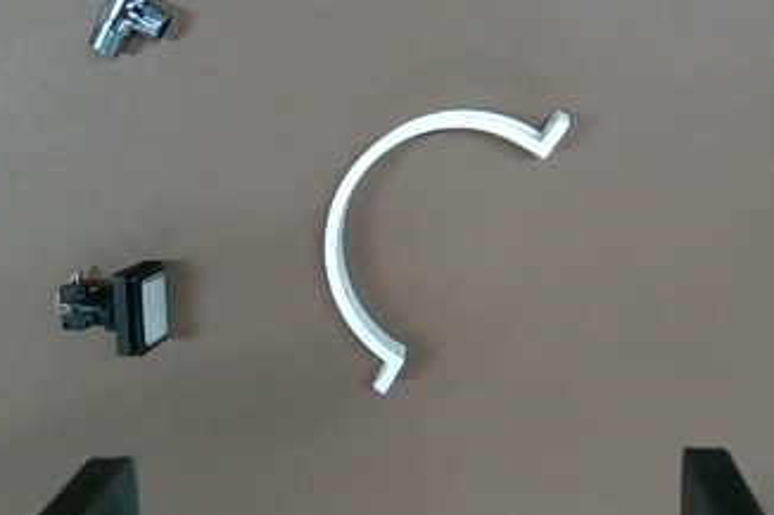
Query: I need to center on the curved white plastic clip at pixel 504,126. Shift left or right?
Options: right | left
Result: right
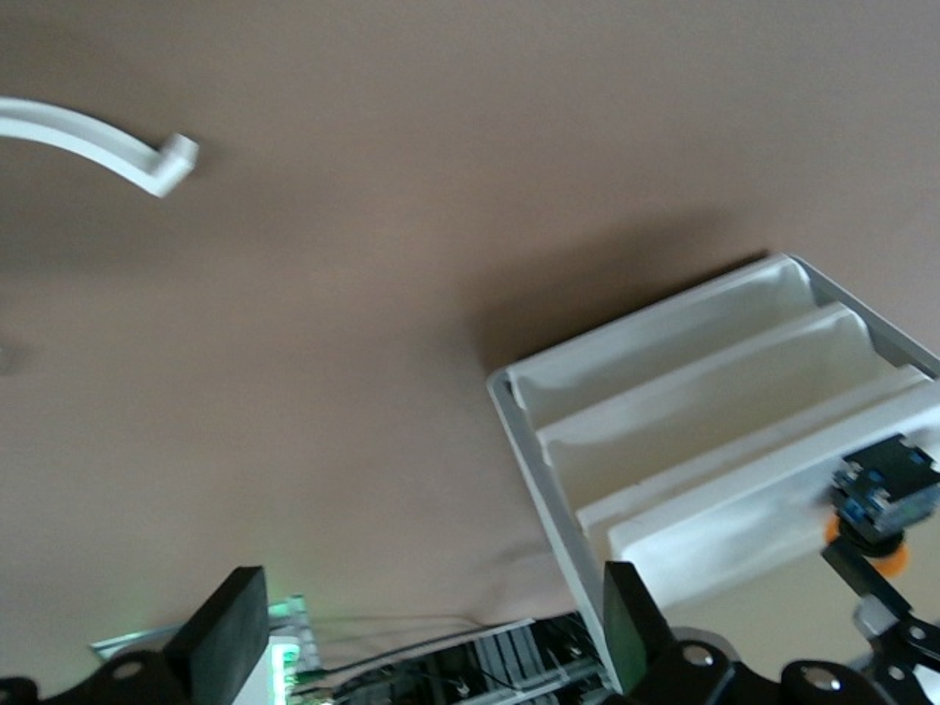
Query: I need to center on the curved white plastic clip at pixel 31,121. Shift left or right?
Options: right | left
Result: left
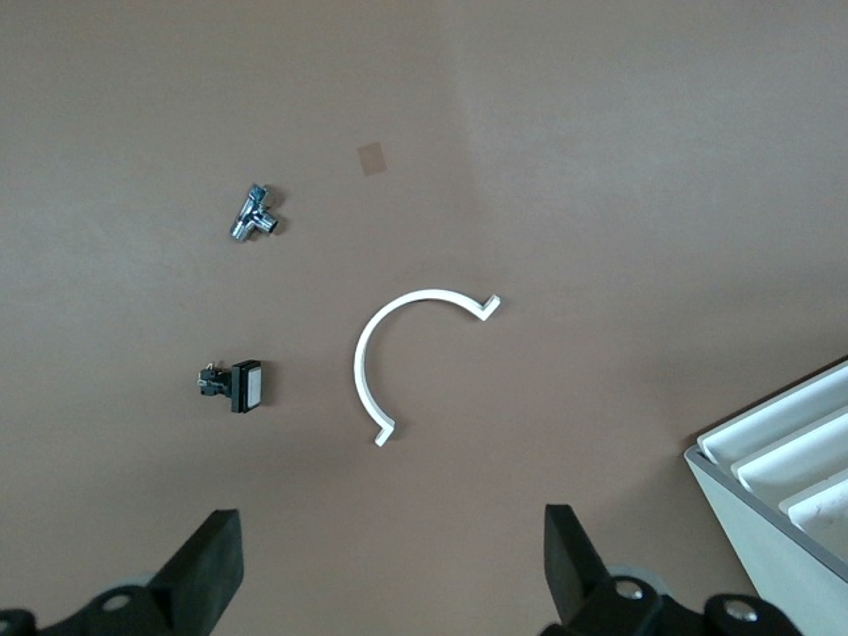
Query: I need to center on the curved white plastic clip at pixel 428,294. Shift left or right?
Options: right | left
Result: right
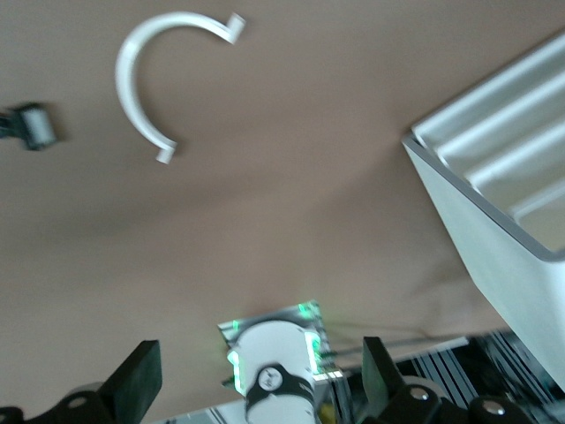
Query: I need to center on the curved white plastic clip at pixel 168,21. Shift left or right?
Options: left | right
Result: left
